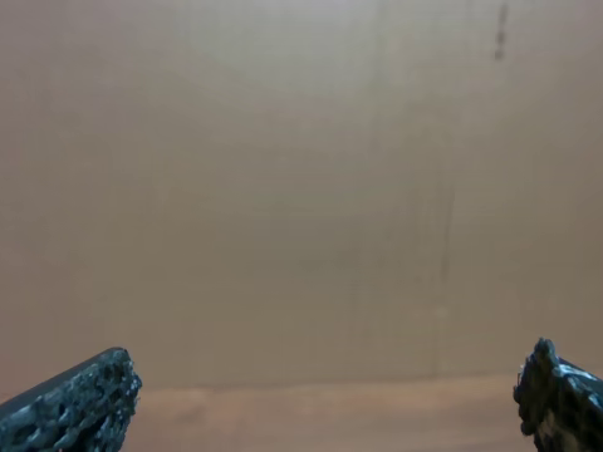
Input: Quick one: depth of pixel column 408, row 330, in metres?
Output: 0.65 metres
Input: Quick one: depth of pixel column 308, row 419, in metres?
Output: 0.55 metres
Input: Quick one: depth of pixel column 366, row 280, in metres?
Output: 0.63 metres
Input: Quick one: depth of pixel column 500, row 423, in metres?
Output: 0.53 metres
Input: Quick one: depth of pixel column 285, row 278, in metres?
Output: 0.62 metres
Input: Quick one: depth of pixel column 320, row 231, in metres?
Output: 0.62 metres
